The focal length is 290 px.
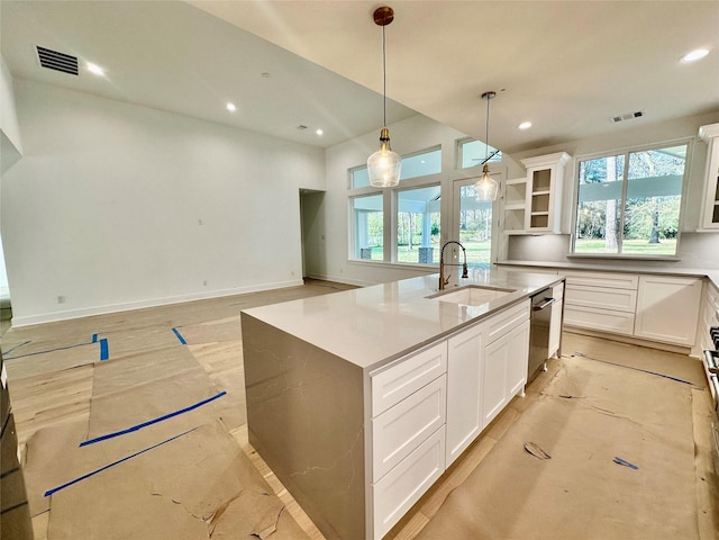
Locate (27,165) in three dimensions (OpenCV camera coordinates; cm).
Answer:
(-483, -151, 417)

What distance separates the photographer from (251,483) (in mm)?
1544

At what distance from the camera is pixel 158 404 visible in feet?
7.45

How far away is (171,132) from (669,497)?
7.44 metres

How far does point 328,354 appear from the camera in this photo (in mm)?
1099

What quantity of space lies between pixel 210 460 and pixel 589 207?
16.7ft

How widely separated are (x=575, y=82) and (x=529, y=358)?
233 centimetres

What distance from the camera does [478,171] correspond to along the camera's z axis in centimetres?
492

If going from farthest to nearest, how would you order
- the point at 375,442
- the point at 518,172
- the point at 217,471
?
the point at 518,172
the point at 217,471
the point at 375,442

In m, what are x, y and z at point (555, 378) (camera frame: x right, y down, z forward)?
(1.80, 0.99, 2.63)

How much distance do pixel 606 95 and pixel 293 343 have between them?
3508 millimetres

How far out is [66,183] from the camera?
447 centimetres

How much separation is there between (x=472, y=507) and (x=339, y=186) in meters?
6.96

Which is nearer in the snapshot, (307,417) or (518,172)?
(307,417)

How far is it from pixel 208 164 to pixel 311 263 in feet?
12.7

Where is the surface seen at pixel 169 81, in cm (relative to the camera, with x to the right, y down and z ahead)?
(-282, -278, 424)

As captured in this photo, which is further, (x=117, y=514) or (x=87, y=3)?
(x=87, y=3)

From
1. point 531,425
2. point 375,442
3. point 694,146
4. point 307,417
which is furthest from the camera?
point 694,146

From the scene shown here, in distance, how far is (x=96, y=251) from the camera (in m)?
4.78

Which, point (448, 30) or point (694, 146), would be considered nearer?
point (448, 30)

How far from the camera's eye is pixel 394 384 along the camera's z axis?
1.09 metres

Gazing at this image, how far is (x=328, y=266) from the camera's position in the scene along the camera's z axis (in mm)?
8125

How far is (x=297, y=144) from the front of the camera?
23.5 feet
